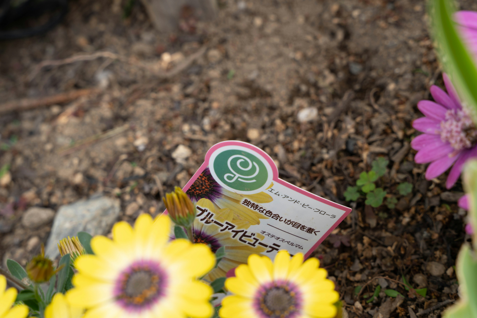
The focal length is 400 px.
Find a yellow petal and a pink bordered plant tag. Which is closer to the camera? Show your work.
Yellow petal: pixel (90, 295), depth ≈ 13.1 cm
Pink bordered plant tag: pixel (254, 208), depth ≈ 18.9 cm
Depths: 13.1 < 18.9
Closer to the camera: yellow petal
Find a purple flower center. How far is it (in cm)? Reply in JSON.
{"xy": [140, 285], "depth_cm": 13.3}
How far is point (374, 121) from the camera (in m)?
0.279
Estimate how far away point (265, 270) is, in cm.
15.4
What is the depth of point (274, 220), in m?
0.192
